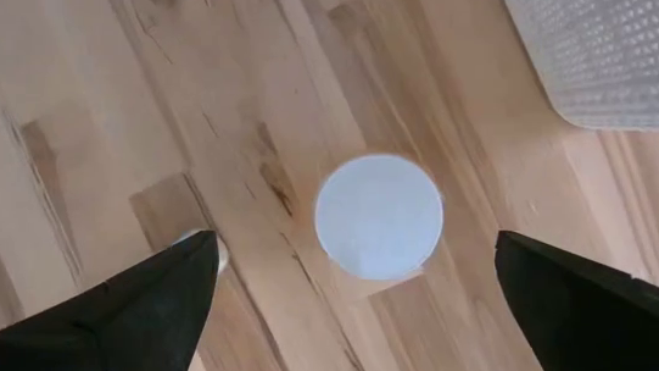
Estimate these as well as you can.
Is the pale round cap at (379, 216) further back in the scene than the spot at pixel (537, 254)? Answer: yes
Check whether the spot at pixel (576, 337) lies at a greater depth than the spot at pixel (263, 176). Answer: no
Can you tell how far the spot at pixel (654, 151) is from the camera in cm? Use a full sentence. Answer: Relative to the camera, the spot at pixel (654, 151) sits at a depth of 19.2 cm.
At what distance from the camera does the spot at pixel (596, 89) appear in cm? Use a full sentence. Answer: The scene depth at the spot at pixel (596, 89) is 14.7 cm.
The pale round cap at (379, 216) from the spot at pixel (576, 337), distance in cm? Use a full sentence. Answer: Going straight from the pale round cap at (379, 216) to the spot at pixel (576, 337) covers 7.0 cm.
Along the viewing direction, how far away is the spot at pixel (379, 369) in cm? Use a full sentence. Answer: From the lens, the spot at pixel (379, 369) is about 21.3 cm away.
Is it more than 50 cm from the camera to the spot at pixel (296, 194)? Answer: no
